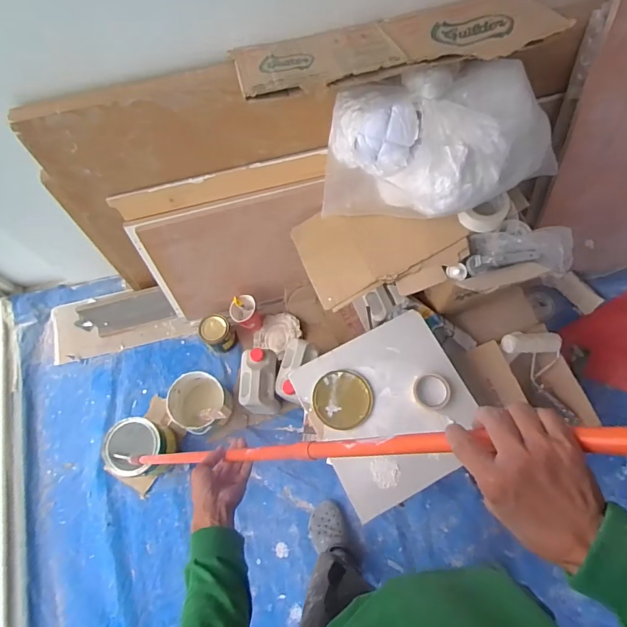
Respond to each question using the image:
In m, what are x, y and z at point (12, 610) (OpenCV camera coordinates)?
(-0.915, 0.905, 1.348)

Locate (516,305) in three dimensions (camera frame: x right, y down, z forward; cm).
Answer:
(62.8, -2.4, 137.3)

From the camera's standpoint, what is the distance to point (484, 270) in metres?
1.086

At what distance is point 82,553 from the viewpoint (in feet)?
4.439

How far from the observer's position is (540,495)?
321 mm

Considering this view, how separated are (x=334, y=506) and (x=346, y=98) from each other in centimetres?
115.1

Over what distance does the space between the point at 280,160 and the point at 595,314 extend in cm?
126.7

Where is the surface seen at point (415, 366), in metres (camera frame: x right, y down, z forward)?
(0.279, 0.147, 1.215)

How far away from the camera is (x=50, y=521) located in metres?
1.365

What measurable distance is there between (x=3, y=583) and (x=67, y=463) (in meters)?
0.357

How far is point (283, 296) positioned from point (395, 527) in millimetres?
832

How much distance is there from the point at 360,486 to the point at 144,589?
773 millimetres

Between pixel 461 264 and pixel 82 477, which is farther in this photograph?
pixel 82 477

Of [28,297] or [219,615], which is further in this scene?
[28,297]

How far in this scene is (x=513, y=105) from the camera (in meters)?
0.948

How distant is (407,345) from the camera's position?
4.022ft

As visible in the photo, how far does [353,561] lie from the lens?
1338mm

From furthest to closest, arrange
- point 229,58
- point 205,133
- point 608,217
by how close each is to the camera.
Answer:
point 608,217 > point 205,133 > point 229,58

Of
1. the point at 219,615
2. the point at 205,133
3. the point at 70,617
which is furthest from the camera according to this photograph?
the point at 70,617

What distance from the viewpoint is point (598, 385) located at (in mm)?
1586

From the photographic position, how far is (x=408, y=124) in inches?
37.85

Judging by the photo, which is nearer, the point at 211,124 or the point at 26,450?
the point at 211,124

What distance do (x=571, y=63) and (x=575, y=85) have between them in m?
0.090
